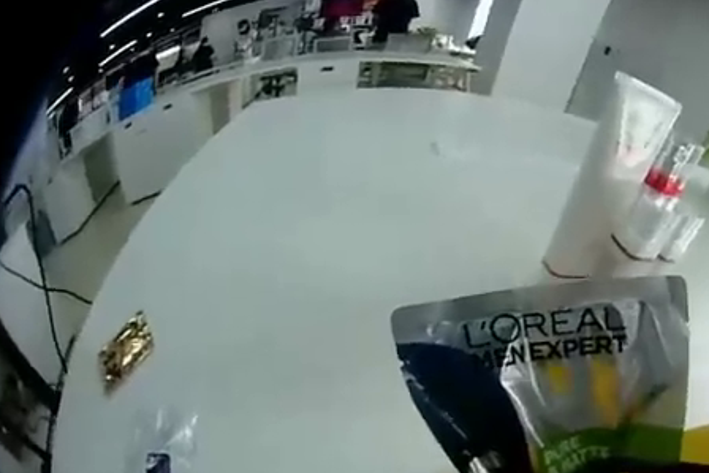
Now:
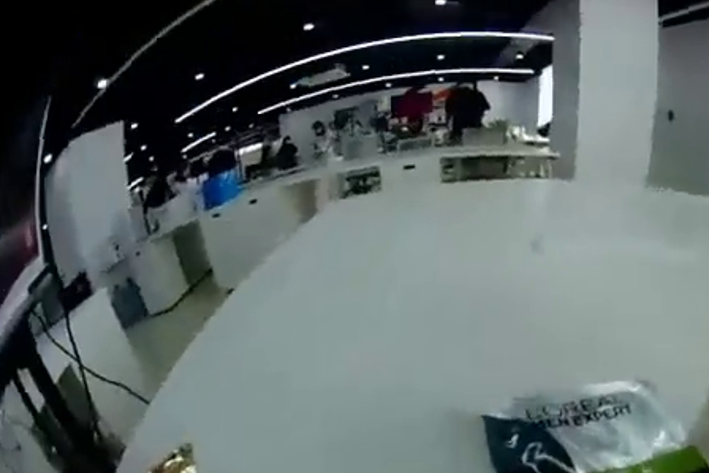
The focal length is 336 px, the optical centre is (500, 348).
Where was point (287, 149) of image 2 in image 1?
[203, 52]
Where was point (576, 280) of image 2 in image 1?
[463, 179]
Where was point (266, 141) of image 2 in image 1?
[184, 44]
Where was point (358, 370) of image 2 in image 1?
[283, 240]
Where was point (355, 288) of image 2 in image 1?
[277, 180]
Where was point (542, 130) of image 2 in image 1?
[470, 42]
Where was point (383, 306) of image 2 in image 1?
[302, 193]
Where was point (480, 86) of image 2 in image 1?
out of view
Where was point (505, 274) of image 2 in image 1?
[404, 170]
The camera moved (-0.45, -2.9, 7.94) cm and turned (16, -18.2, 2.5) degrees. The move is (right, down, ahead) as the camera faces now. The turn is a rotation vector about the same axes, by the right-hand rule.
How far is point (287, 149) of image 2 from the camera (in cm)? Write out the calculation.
Match in image 1: (203, 52)
Lens distortion: too large to triangulate
Depth by eye: about 376.0 cm
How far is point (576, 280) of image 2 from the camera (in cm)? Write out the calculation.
Match in image 1: (463, 179)
Lens distortion: too large to triangulate
Depth by eye: about 34.2 cm
